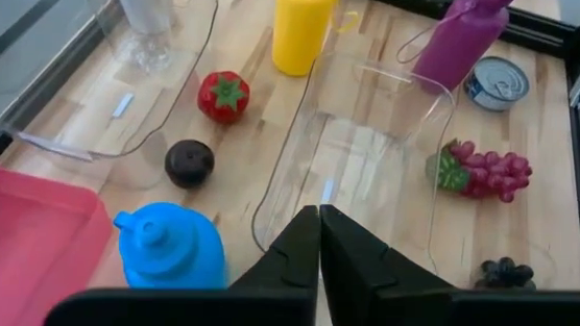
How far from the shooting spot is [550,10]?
634 millimetres

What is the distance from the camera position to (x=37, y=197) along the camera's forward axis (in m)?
0.38

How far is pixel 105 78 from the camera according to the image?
47.2 centimetres

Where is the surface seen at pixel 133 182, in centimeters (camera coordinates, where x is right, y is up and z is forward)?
(-18.5, -2.3, 39.6)

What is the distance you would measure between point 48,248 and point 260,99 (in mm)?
312

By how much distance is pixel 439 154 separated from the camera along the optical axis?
424mm

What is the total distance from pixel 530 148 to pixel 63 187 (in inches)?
24.03

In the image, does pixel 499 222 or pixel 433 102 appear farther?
pixel 433 102

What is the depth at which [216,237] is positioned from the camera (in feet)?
0.86

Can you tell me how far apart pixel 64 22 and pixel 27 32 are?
16.5 cm

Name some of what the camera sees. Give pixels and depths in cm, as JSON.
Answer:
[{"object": "blue bottle", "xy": [169, 244], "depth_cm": 20.5}]

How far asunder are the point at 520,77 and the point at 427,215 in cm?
28.3

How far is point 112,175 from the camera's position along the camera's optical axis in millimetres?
379

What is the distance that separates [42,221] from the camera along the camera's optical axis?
377 millimetres

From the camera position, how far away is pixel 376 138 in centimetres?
47.6

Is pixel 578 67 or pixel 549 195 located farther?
pixel 578 67

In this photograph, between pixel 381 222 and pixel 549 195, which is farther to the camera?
pixel 549 195

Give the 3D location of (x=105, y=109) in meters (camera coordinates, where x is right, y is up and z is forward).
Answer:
(-0.248, 0.072, 0.450)
